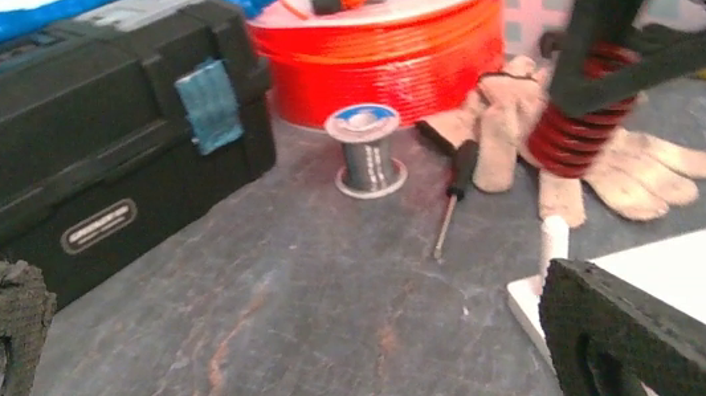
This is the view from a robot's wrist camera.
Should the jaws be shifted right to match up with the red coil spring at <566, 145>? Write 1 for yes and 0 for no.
1
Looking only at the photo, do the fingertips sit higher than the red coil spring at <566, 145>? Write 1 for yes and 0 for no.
0
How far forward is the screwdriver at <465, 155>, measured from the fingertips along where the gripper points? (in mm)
337 mm
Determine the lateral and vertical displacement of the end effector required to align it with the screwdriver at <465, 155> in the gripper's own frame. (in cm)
14.7 cm to the right; 14.7 cm down
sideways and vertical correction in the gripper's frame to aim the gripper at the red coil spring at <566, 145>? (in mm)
108 mm to the right; 23 mm down
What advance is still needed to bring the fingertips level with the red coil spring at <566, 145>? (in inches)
4.5 in
